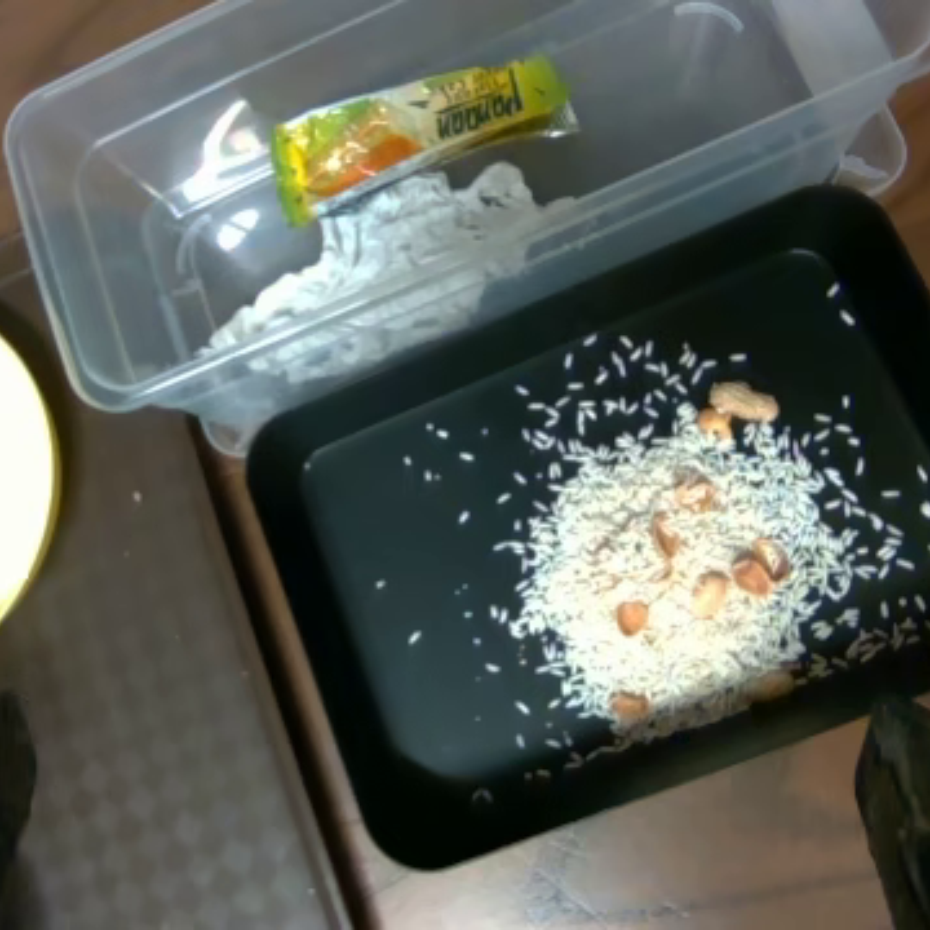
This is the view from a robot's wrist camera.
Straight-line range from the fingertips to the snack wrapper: thirty-two centimetres.
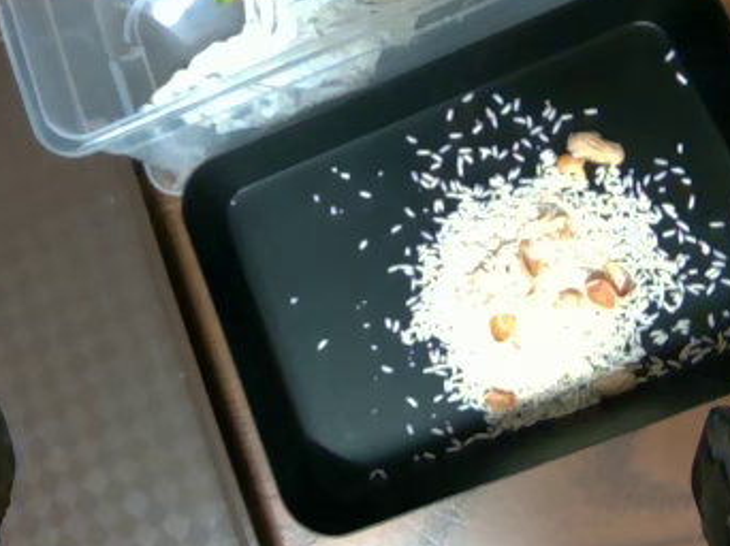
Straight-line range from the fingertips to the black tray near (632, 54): thirty-two centimetres.
